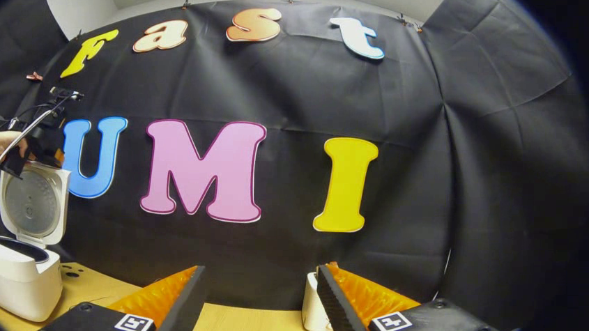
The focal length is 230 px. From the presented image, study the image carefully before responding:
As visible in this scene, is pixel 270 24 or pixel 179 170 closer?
pixel 179 170

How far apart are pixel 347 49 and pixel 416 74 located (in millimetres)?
303

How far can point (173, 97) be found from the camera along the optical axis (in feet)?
1.920

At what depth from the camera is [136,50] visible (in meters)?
0.570

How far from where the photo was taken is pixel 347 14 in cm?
74.7

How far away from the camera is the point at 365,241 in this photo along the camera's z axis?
0.619 meters

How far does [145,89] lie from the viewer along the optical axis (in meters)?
0.563

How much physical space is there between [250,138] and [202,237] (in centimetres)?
35.2

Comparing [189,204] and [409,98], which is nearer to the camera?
[189,204]

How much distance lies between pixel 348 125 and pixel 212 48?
541 mm

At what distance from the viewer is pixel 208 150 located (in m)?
0.583

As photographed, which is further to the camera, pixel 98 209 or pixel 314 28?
pixel 314 28

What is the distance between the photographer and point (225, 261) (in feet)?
1.891

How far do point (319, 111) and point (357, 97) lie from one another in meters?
0.149

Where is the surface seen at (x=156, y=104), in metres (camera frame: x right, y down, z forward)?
(-0.419, -0.222, 0.570)

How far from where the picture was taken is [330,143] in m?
0.621

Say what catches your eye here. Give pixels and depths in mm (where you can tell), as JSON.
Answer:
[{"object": "white rice cooker", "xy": [11, 267]}, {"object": "white holder", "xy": [314, 311], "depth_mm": 433}]

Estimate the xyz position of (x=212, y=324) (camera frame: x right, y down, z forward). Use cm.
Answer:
(-20.5, 50.9, 43.9)
